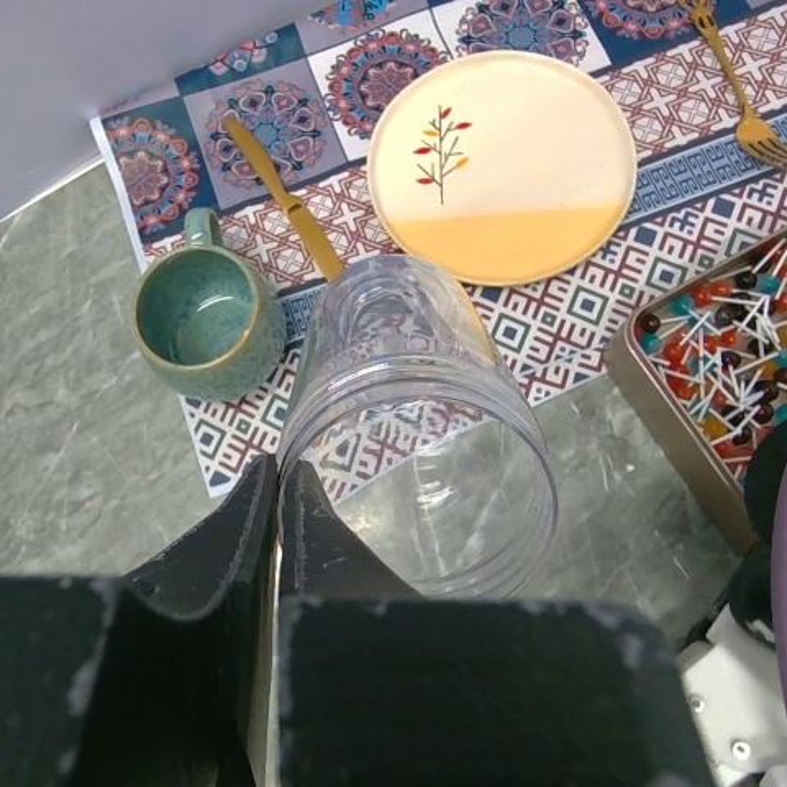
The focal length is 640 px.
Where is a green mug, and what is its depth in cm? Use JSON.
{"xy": [207, 315], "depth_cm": 51.4}
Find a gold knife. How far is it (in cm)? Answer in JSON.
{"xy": [309, 230], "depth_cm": 52.8}
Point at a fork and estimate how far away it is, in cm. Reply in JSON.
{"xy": [758, 138], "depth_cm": 48.9}
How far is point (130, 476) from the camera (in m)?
0.506
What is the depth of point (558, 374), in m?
0.474
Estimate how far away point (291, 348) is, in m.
0.507
